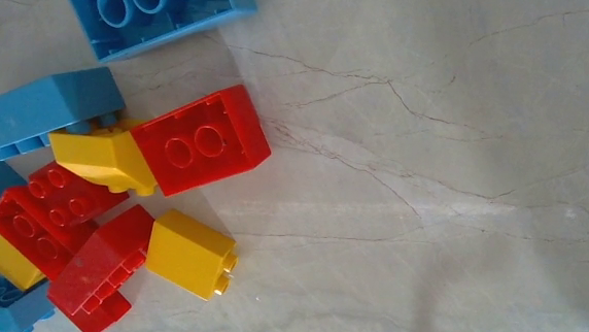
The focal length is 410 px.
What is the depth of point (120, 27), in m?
0.157
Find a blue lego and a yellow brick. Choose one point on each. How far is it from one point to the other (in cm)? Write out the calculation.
Blue lego: at (129, 13), depth ≈ 14.5 cm
Yellow brick: at (191, 254), depth ≈ 19.8 cm
Offset across the image ≈ 9.1 cm
Depth offset = 19.8 - 14.5 = 5.3 cm
Distance = √(offset across the image² + depth offset²) = √(9.1² + 5.3²) = 10.5 cm
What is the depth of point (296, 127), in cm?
17.2
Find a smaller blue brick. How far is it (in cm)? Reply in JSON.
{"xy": [22, 309], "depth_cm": 24.2}
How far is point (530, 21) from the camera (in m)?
0.134
